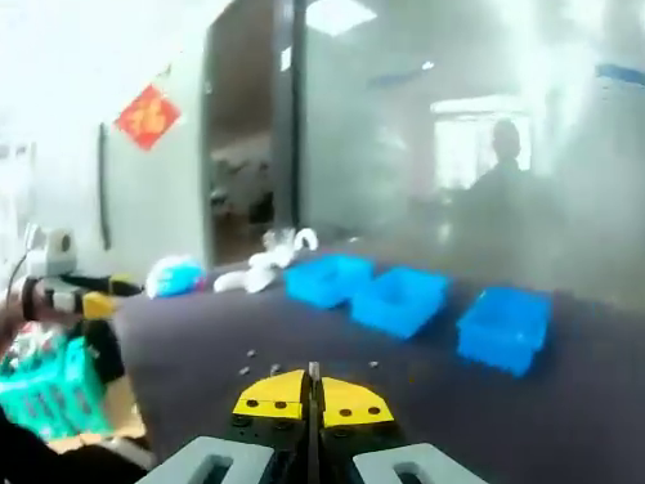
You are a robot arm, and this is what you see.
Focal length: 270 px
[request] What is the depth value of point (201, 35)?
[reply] 138 centimeters.
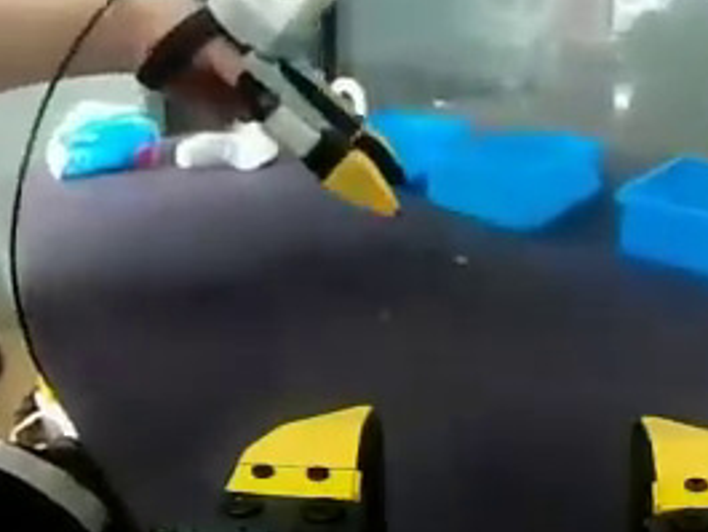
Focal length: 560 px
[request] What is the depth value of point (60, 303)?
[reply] 36 centimeters.
